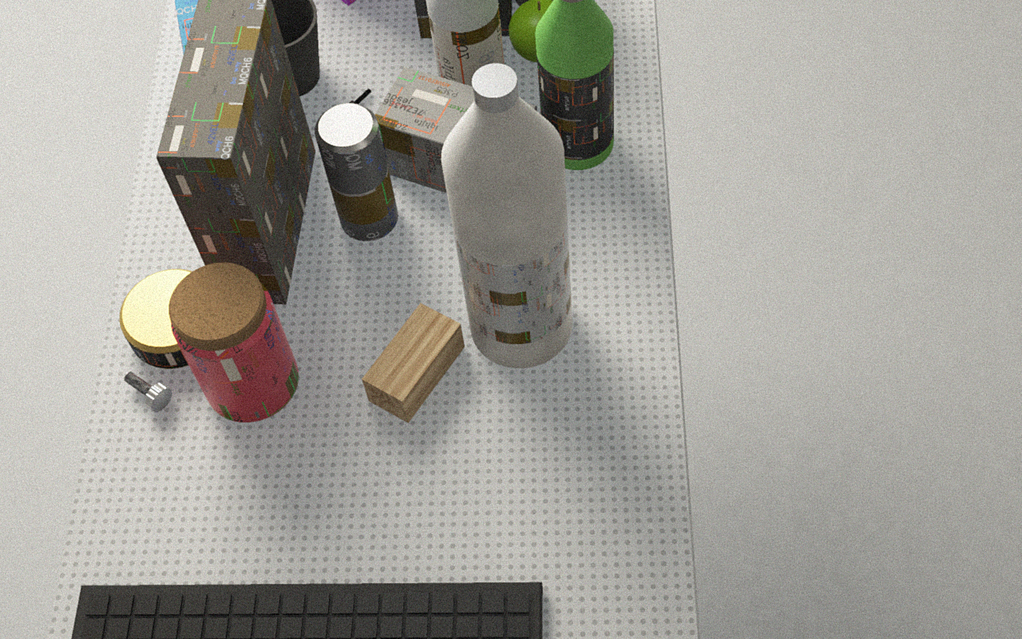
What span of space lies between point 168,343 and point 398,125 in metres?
0.27

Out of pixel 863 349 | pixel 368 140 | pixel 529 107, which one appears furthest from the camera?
pixel 863 349

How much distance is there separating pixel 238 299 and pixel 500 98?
28.0cm

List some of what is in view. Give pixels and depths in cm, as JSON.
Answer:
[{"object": "bolt", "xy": [152, 394], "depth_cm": 113.7}, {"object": "box", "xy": [239, 142], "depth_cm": 104.8}]

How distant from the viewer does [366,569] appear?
1.07 metres

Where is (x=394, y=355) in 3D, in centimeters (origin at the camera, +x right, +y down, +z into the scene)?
(-9.5, 2.9, 112.6)

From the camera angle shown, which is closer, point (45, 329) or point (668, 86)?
point (45, 329)

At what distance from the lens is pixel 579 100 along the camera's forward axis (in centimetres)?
117.8

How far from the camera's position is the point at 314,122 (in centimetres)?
131.2

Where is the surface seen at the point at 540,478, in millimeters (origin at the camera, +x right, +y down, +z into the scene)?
(24, 128, 1100)

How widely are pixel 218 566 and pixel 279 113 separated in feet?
1.24

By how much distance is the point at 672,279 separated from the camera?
1192mm

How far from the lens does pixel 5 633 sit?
6.082 feet

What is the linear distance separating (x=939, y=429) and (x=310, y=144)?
3.515 feet

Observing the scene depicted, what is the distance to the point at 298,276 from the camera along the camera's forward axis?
3.999 ft

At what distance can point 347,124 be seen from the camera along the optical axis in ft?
3.72

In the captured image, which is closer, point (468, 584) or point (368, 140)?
point (468, 584)

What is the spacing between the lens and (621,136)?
127.9 cm
